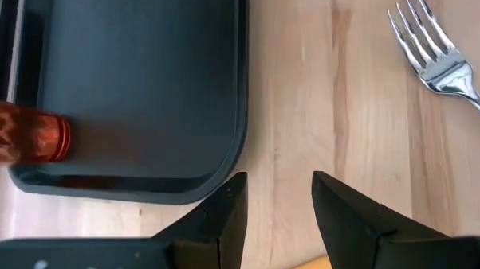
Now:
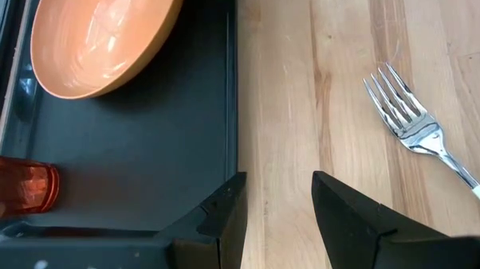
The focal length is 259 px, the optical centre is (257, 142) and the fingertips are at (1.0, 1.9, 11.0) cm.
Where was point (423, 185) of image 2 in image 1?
[445, 129]
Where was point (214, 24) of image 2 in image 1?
out of view
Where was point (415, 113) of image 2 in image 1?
[442, 50]
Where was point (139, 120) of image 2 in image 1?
[145, 64]
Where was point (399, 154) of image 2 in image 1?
[420, 96]
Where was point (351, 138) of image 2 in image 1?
[368, 80]
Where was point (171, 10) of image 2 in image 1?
out of view
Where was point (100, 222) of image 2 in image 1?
[111, 170]
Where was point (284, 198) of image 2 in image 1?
[295, 144]
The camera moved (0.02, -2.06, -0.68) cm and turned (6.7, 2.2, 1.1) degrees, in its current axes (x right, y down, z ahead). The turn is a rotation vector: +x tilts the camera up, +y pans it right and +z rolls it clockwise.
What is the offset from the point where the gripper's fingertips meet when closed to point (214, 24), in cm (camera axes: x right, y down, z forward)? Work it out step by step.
Same point in image 1: out of view, so can't triangulate
Estimated depth ≈ 27.1 cm
Right of the camera ≈ -4.5 cm
Down from the camera ≈ -12.5 cm
Offset = (right, down, depth) - fingertips = (-4.5, -12.5, 27.1) - (1.0, 1.9, 11.0) = (-5.5, -14.4, 16.1) cm
Would closing now pinch that exact spot? no
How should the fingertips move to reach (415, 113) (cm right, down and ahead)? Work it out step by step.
Same point in image 1: (442, 50)
Lens distortion: small
Corrected for the turn = (442, 50) rotated by (-6.7, -2.2, -1.1) degrees = (420, 82)
Shift in y = 82 - 113 = -31 px
Pixels from centre = 82 - 142 = -60 px
Depth = (focal length × move down - pixels from centre × move ahead) / shift = (259 × (-2.06) - (-60) × (-0.68)) / (-31) = (-533.54 - 40.8) / (-31) = -574.34 / (-31) = 18.5 cm
Right of the camera = (x - centre x) × depth / focal length = (415 - 257) × 18.5 / 259 = 11.3 cm
Down from the camera = (y - centre y) × depth / focal length = (113 - 142) × 18.5 / 259 = -2.1 cm
Offset = (right, down, depth) - fingertips = (11.3, -2.1, 18.5) - (1.0, 1.9, 11.0) = (10.3, -4.0, 7.5) cm
Would closing now pinch that exact spot? no
